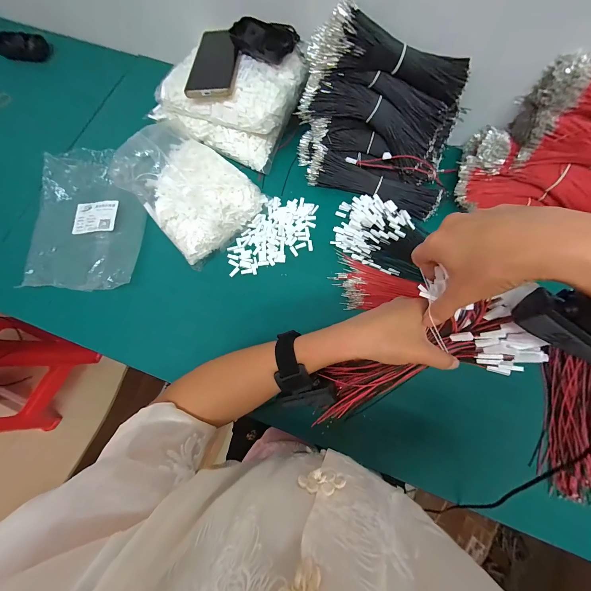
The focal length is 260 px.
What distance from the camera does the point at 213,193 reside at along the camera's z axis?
44.4cm

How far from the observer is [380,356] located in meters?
0.260

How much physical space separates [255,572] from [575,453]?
1.544 feet

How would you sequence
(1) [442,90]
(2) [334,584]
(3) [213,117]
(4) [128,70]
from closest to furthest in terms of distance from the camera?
(2) [334,584], (1) [442,90], (3) [213,117], (4) [128,70]

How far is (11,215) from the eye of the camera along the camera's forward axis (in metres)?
0.667

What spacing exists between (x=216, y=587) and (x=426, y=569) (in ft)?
0.468

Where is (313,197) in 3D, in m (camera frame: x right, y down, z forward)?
(0.034, -0.181, 0.491)

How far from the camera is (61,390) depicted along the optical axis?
101.7cm

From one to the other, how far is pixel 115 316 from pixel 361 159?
0.541 m

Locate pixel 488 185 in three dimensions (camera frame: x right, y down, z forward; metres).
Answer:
(0.319, -0.182, 0.436)

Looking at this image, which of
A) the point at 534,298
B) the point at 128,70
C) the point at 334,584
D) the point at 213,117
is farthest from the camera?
the point at 128,70

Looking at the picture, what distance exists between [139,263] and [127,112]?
25.59 inches

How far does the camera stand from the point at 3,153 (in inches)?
24.35

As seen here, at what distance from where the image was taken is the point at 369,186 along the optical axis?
463 mm

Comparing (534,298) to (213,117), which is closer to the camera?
(534,298)

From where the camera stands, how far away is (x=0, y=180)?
24.52 inches

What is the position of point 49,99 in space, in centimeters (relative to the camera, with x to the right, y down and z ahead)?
(-66.5, -52.9, 71.2)

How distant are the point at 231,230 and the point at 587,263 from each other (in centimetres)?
41.8

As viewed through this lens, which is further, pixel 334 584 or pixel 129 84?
pixel 129 84

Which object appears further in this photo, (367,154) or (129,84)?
(129,84)

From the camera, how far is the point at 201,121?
48.5cm

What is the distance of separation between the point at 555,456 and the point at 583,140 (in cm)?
44.5

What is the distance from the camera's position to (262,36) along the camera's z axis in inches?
17.25
